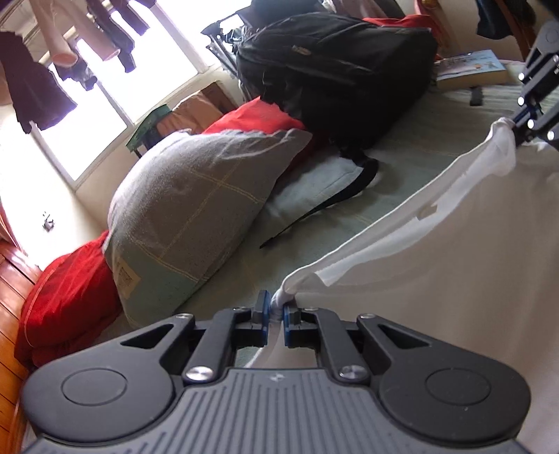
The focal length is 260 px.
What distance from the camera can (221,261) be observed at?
0.407m

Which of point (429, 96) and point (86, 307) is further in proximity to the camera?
point (86, 307)

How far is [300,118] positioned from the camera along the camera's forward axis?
1.392ft

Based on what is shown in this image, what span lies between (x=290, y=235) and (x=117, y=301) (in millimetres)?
452

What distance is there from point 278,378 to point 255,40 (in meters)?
0.595

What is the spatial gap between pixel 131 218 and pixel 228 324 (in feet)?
1.457

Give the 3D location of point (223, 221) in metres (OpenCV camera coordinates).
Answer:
(-0.084, -0.022, 0.402)

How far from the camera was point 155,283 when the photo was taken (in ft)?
1.268

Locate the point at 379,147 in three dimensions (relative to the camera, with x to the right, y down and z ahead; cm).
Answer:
(16.9, -14.5, 38.7)

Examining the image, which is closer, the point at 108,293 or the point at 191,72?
the point at 108,293

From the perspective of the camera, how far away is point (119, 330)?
44.4 centimetres

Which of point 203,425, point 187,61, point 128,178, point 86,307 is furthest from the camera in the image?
point 187,61

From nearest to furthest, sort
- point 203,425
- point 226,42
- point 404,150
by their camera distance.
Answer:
point 203,425, point 404,150, point 226,42

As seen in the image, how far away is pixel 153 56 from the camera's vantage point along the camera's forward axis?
5.498ft

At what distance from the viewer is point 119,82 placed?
1.663m

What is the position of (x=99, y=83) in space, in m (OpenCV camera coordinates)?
(-1.506, -1.300, 1.553)

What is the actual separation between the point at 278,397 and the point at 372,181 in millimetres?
331

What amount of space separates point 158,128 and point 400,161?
1.501 m

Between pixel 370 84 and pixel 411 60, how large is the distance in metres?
0.140

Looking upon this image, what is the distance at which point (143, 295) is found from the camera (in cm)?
38.6

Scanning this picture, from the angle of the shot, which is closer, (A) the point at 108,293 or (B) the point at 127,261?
(B) the point at 127,261

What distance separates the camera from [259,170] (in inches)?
16.26

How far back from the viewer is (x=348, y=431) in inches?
1.49
